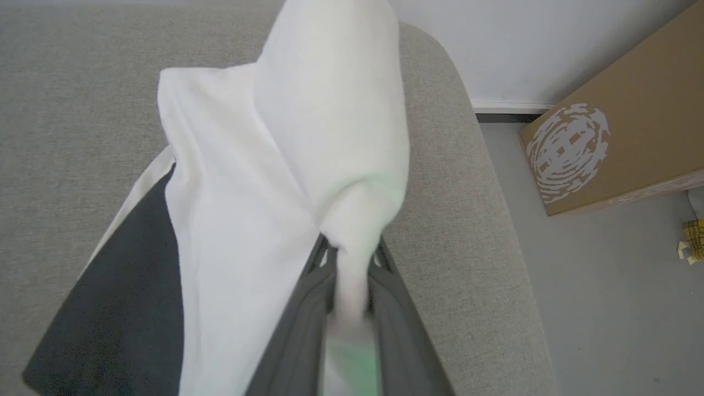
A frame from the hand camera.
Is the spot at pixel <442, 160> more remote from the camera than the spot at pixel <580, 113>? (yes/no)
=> No
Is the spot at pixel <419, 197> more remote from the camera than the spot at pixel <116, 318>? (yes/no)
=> Yes
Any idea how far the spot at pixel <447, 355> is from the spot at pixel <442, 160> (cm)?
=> 15.5
